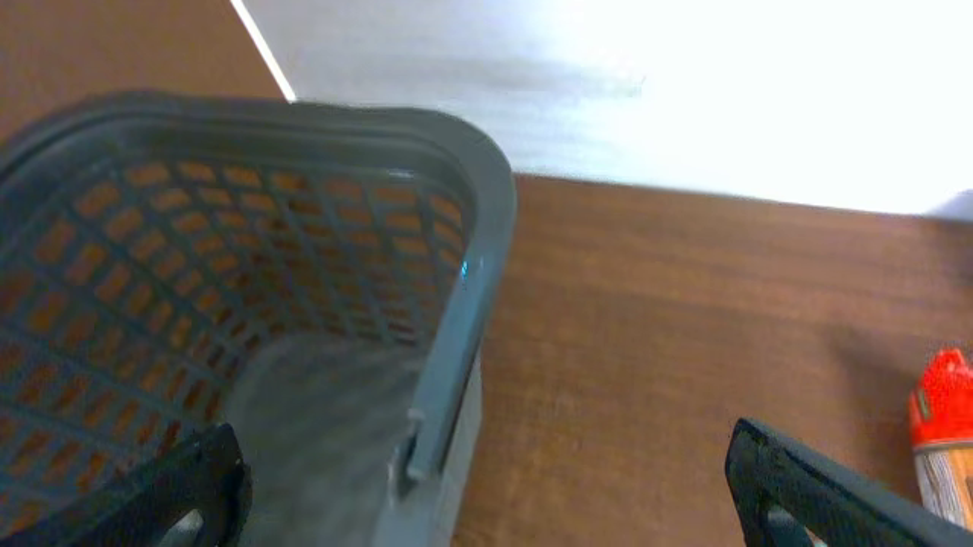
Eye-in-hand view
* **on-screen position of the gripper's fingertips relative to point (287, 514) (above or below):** above
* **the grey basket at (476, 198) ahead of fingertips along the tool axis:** 14 cm
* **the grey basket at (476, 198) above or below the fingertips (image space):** above
